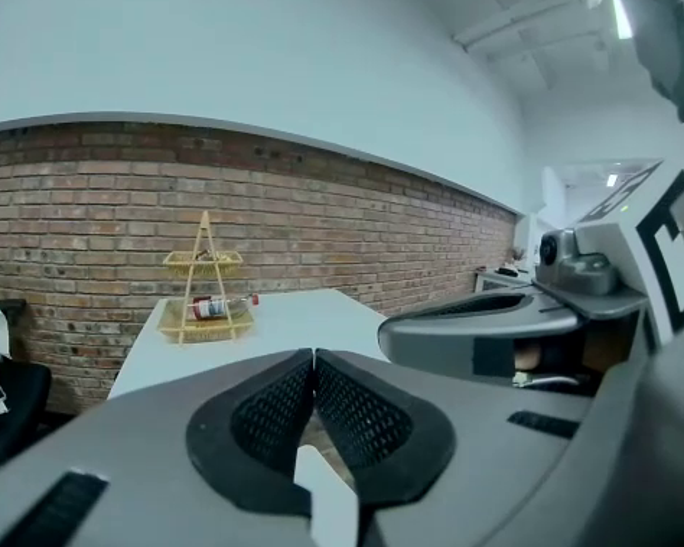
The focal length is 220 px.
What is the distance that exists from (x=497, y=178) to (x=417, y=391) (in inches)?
90.21

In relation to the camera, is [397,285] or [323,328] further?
[397,285]

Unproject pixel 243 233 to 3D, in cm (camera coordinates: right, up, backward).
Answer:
(-40.0, 15.9, -81.3)

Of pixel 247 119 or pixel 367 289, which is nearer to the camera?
pixel 247 119

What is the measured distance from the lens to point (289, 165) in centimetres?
84.8

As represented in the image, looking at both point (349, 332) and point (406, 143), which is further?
point (406, 143)

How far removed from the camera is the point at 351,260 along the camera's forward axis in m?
1.142

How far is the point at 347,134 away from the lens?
0.829 meters

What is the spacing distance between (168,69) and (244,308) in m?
0.865

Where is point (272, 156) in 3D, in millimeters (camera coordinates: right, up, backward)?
(-287, 490, -797)

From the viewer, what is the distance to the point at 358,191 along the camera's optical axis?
1073mm

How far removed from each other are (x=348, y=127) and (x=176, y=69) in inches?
28.30

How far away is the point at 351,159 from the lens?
100.9 cm

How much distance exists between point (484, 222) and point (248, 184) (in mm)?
2115

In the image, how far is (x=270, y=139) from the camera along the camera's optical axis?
0.774m

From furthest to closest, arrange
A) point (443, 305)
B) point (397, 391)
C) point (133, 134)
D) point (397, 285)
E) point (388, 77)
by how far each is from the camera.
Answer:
point (397, 285), point (388, 77), point (133, 134), point (443, 305), point (397, 391)

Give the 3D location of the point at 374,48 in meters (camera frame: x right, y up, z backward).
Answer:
(0.217, 1.149, -0.788)

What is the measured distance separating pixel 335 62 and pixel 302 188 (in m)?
0.613

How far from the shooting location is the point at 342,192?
1.024 meters

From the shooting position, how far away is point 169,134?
55.6cm

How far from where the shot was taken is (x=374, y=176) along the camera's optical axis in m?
1.110

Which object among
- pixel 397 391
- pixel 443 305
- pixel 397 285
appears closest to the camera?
pixel 397 391

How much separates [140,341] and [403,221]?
1.342 m
